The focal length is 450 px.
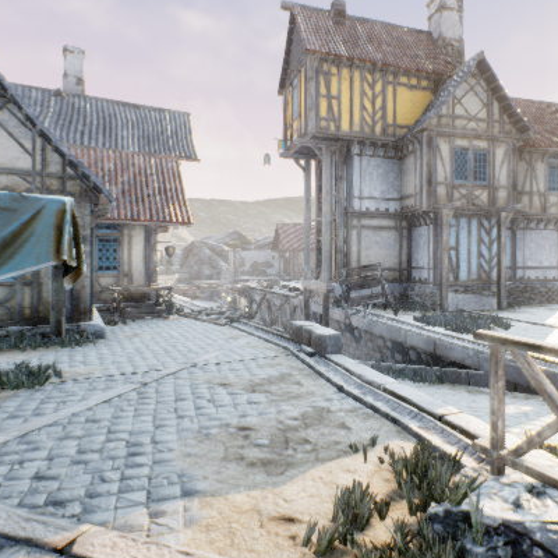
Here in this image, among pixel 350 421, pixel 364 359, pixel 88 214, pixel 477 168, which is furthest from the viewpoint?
pixel 477 168

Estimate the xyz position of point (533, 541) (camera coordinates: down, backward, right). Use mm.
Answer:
(1595, -2583, 1549)

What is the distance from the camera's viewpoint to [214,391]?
23.4ft

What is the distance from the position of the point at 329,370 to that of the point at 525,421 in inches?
130

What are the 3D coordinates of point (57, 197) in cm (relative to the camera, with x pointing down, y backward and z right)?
(-147, -852, -384)

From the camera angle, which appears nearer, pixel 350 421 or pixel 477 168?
pixel 350 421

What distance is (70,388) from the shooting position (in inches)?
298

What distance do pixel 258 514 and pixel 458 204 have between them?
14.0 m

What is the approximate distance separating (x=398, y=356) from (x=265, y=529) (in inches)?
411

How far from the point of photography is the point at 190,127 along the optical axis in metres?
24.6

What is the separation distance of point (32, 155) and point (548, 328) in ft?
47.7

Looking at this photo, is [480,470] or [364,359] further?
[364,359]

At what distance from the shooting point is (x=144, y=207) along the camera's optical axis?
17464mm

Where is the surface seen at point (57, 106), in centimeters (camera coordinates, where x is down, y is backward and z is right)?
(-812, -2227, -1014)

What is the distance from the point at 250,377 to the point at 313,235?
42947mm

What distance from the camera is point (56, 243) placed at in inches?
332

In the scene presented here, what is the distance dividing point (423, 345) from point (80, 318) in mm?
8722

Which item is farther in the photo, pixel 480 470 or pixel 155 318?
pixel 155 318

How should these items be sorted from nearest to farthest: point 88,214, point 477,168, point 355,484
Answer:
point 355,484 → point 88,214 → point 477,168

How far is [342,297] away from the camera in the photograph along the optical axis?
57.0 feet

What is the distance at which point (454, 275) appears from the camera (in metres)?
16.9

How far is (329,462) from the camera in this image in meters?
4.50

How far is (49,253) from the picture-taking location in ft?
27.5
